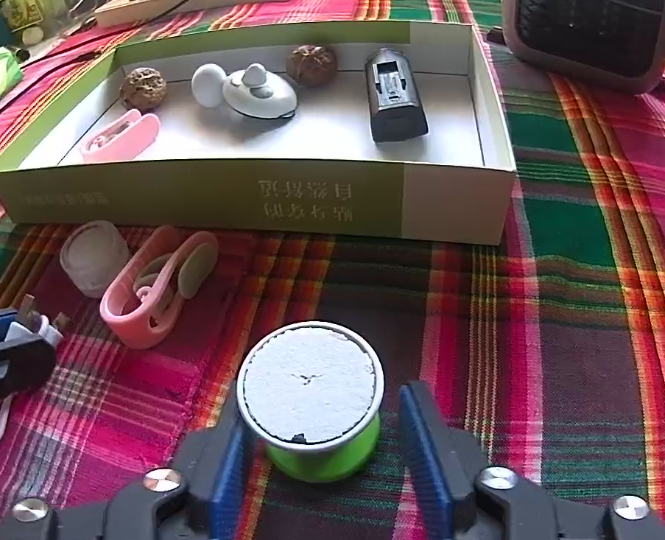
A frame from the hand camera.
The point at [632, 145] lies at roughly 8.1 in from the camera.
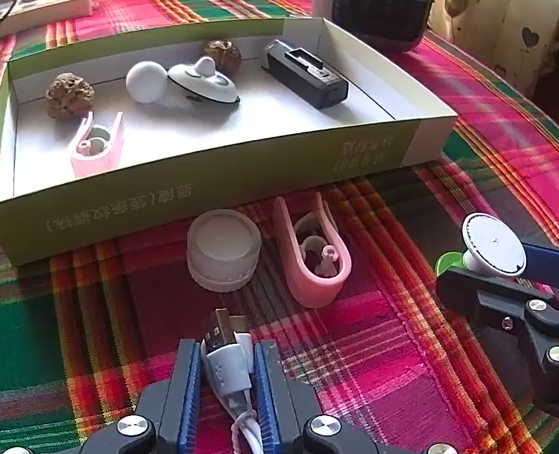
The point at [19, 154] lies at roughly 6.8 in from the camera.
